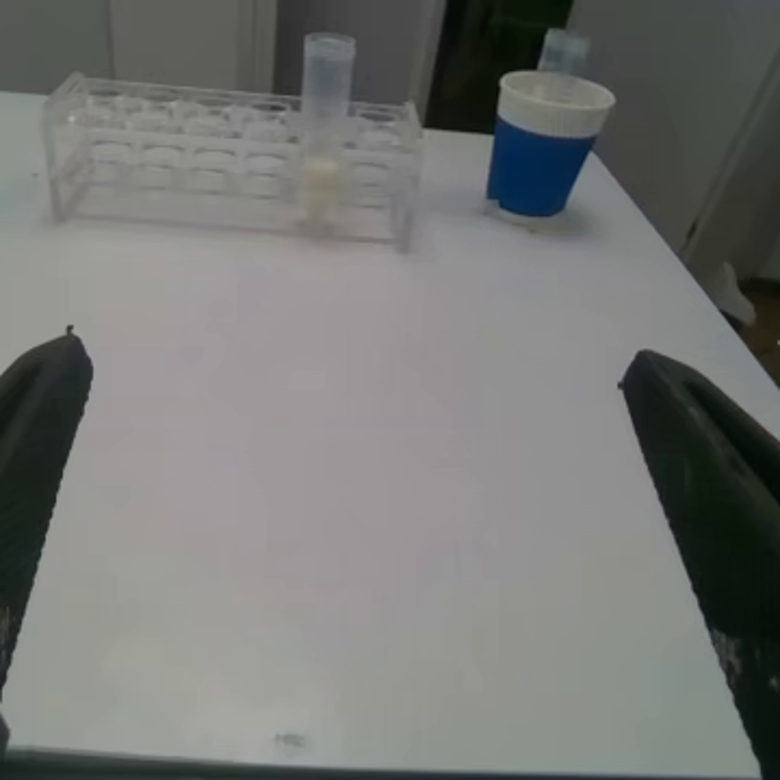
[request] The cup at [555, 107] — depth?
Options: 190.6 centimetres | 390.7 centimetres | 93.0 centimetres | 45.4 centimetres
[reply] 45.4 centimetres
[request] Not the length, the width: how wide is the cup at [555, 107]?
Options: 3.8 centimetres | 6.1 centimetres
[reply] 6.1 centimetres
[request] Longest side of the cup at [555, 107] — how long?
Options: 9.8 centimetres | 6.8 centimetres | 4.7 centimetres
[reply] 9.8 centimetres
